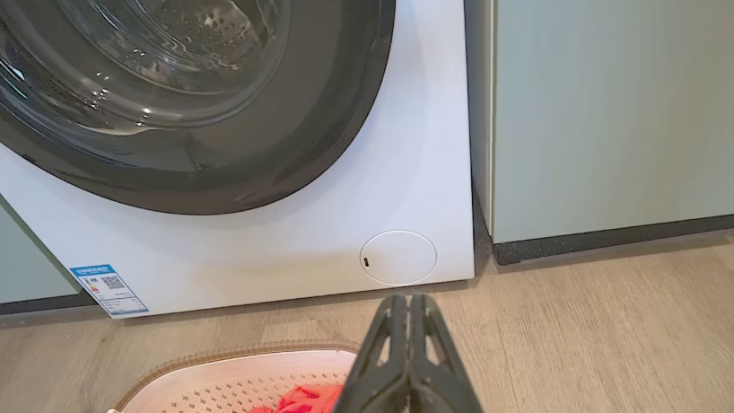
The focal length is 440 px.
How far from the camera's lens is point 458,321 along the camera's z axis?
64.5cm

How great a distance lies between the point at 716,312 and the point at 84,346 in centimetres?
98.5

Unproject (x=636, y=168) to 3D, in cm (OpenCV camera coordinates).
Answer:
(35.6, -5.1, 56.1)

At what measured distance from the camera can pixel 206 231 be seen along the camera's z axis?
2.025 feet

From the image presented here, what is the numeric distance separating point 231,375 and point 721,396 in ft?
1.904

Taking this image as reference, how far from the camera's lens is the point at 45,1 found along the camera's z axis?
0.474 m

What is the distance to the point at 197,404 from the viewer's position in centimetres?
52.0

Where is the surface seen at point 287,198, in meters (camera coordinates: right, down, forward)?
(-0.101, -0.009, 0.577)

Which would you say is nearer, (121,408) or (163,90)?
(121,408)

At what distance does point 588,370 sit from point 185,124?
1.895 ft

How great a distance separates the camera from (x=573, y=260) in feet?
2.291

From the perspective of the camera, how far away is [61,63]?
0.504 metres

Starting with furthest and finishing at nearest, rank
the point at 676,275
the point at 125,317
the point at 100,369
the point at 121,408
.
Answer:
the point at 125,317 > the point at 100,369 > the point at 676,275 > the point at 121,408

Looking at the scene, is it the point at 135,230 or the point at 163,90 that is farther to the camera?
the point at 135,230

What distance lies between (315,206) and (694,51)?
1.574ft

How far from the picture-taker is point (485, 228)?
699 mm

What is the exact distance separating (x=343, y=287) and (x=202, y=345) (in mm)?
242

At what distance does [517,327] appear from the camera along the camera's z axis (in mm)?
619

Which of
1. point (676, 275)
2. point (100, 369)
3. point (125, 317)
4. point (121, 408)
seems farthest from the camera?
point (125, 317)

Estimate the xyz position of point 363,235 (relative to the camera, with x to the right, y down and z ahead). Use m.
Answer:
(-0.005, 0.041, 0.617)

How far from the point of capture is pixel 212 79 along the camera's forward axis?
1.665 ft

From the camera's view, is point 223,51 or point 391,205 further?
point 391,205

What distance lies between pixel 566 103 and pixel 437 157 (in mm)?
163
